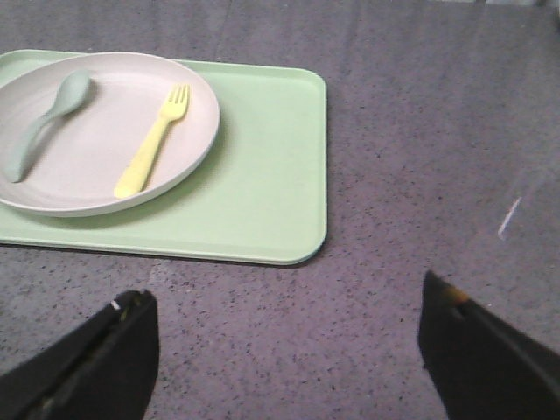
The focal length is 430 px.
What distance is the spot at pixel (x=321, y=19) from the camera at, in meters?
0.594 m from the camera.
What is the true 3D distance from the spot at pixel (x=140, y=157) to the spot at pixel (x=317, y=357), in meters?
It comes to 0.236 m.
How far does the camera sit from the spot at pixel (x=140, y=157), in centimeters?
The camera is 39.5 cm from the spot at pixel (x=140, y=157).
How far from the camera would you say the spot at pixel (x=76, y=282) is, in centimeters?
It's 31.7 cm away.
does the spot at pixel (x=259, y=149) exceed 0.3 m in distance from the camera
Yes
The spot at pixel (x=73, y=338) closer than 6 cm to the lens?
No
